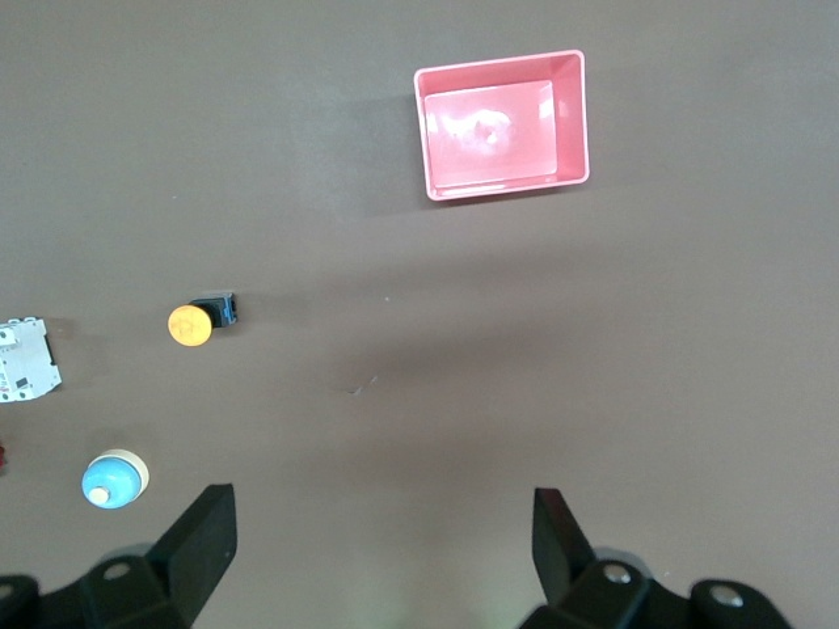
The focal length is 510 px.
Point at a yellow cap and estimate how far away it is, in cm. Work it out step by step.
Pixel: (190, 326)
Edges: (168, 326), (211, 326)
Size in the image = 211 - 168 = 43 px
Physical size ≈ 3.9 cm
Depth = focal length * physical size / size in the image = 510 * 3.9 / 43 = 46.3 cm
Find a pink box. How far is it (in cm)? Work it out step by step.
Pixel: (502, 121)
Edges: (498, 61), (513, 191)
Size in the image = sqrt((513 - 498)^2 + (191 - 61)^2) = 131 px
Physical size ≈ 11.9 cm
Depth = focal length * physical size / size in the image = 510 * 11.9 / 131 = 46.3 cm
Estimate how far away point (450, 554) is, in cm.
61.8
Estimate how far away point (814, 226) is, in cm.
53.3
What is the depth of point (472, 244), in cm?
52.9
